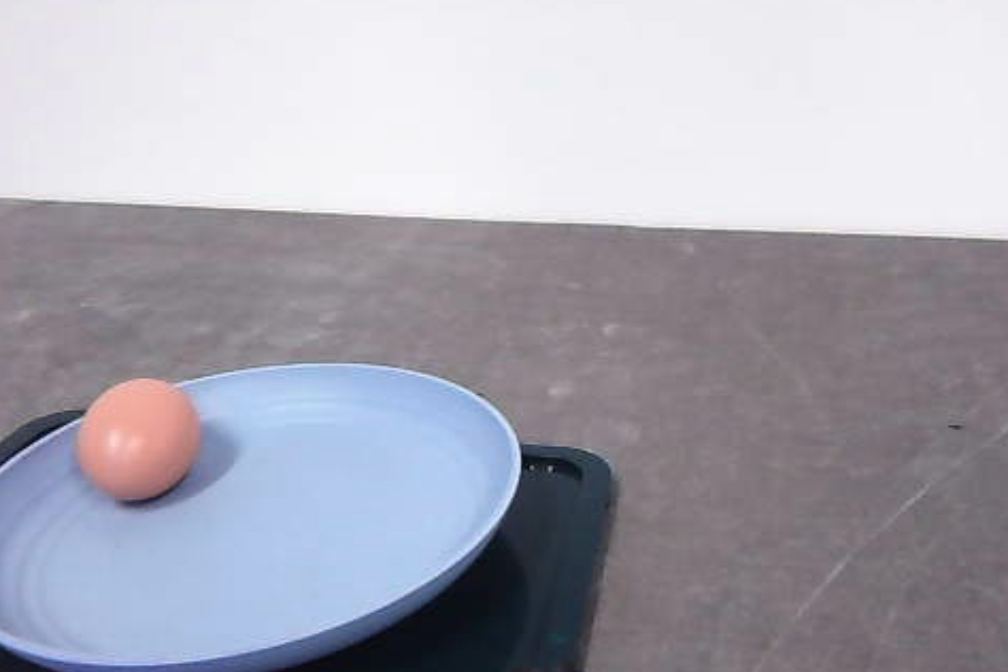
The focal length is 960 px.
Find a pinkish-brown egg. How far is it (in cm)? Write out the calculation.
Pixel: (137, 443)
Opposite edges: (110, 494), (165, 384)
Size in the image = √((165 − 110)² + (494 − 384)²) = 123 px
Real size ≈ 4.8 cm
Distance from the camera = focal length × real size / size in the image = 960 × 4.8 / 123 = 37.5 cm
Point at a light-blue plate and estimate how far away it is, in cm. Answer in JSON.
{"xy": [345, 485], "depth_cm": 38.9}
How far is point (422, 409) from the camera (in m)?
0.413
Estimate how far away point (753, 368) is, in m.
0.505
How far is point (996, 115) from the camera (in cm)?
64.1
